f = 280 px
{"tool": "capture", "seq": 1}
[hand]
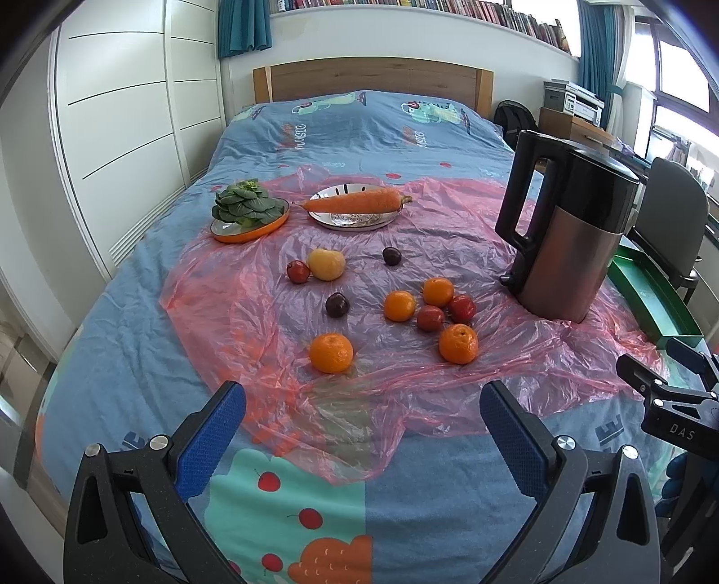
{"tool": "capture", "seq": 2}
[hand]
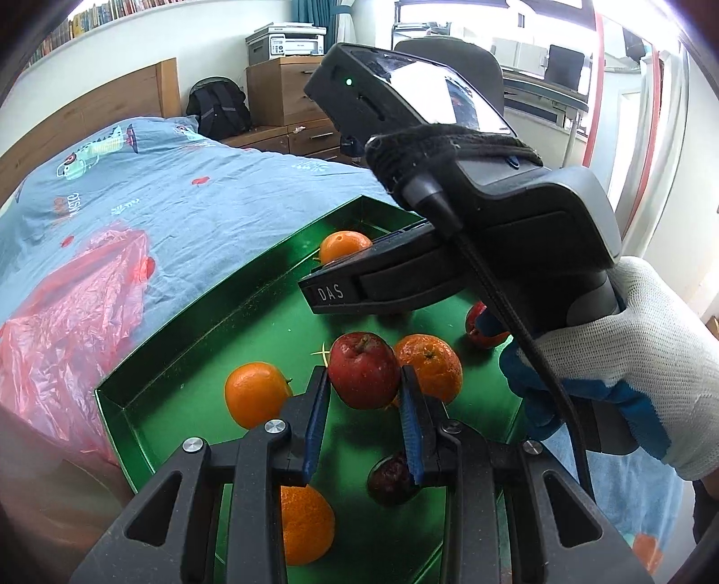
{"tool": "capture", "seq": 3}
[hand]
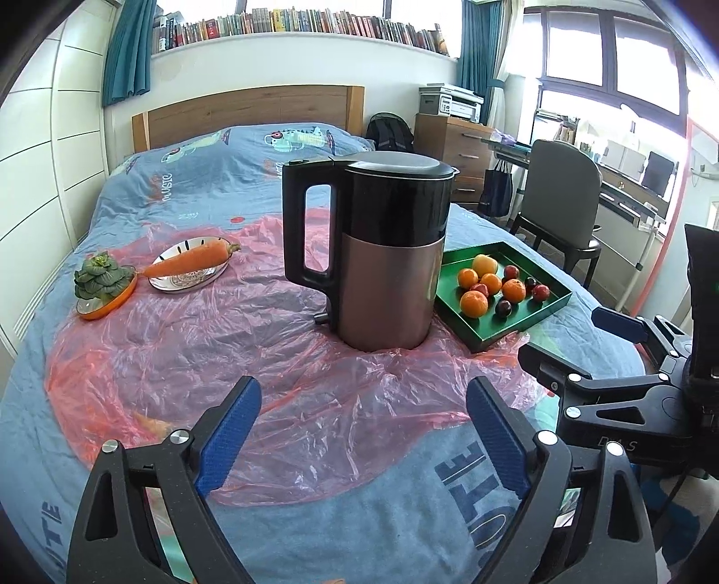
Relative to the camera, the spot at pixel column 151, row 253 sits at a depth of 0.52 m.
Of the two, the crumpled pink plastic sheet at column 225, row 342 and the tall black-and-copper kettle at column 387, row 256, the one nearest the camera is the tall black-and-copper kettle.
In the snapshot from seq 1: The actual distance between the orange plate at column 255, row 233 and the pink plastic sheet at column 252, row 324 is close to 0.23 m.
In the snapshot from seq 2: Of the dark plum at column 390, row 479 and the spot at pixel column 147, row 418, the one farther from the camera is the spot at pixel column 147, row 418.
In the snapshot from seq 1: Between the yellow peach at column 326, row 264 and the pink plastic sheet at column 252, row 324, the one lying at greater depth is the yellow peach.
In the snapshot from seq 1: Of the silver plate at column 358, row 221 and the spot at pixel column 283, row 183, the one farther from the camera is the spot at pixel column 283, row 183.
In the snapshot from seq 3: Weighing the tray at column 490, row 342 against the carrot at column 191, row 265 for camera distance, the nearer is the tray.
